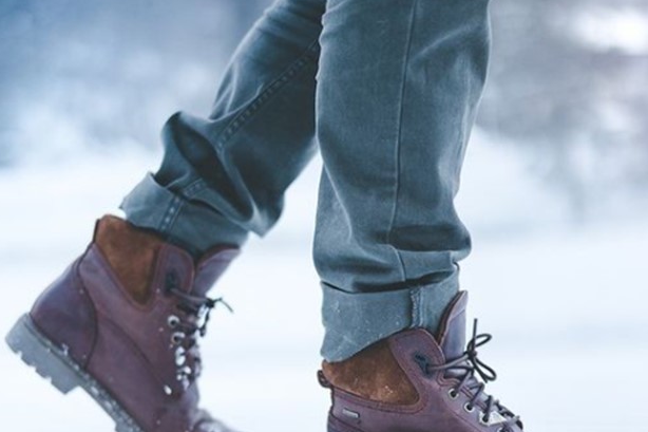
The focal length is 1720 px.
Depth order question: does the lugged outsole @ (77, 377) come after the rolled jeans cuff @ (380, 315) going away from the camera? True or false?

True.

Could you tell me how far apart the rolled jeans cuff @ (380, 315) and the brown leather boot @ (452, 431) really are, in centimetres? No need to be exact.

Approx. 12 centimetres.

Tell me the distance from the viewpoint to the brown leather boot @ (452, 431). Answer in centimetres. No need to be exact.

Approx. 150 centimetres.

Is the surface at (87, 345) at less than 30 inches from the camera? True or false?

False.

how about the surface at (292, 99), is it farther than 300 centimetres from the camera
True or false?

False.

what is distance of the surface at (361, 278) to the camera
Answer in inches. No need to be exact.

Approx. 59 inches.

